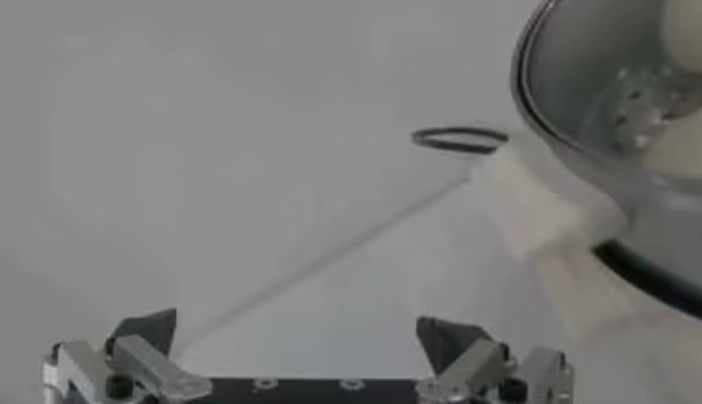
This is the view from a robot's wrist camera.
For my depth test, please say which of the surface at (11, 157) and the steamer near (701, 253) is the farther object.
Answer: the surface at (11, 157)
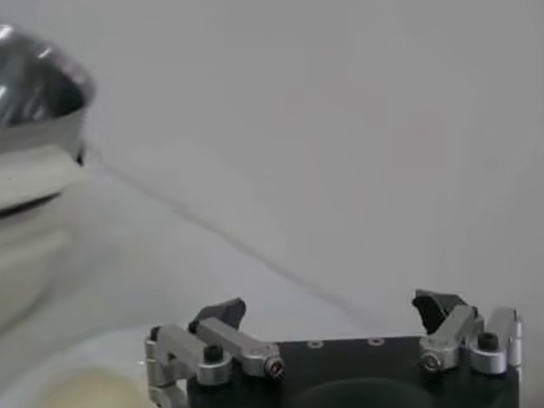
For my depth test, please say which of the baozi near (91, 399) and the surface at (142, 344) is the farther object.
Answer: the surface at (142, 344)
